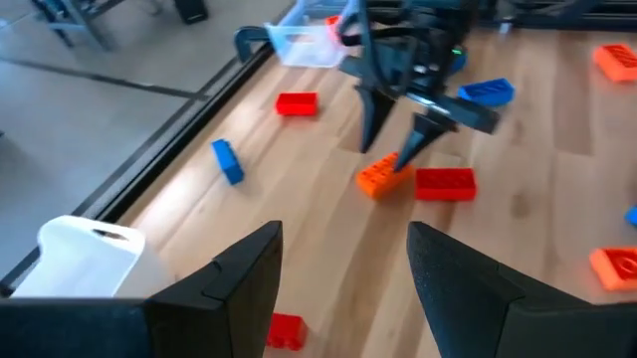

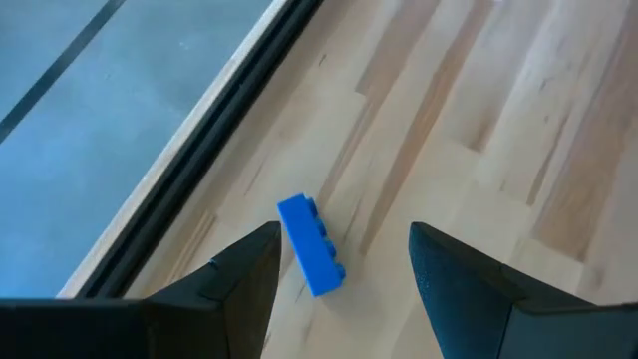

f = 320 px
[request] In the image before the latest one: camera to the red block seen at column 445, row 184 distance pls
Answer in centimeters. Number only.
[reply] 36.4
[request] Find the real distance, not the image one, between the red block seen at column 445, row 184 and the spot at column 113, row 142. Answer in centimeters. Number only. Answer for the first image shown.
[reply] 230.3
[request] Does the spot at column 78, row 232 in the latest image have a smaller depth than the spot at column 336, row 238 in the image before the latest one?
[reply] Nope
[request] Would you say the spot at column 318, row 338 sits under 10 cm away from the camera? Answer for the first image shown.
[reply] Nope
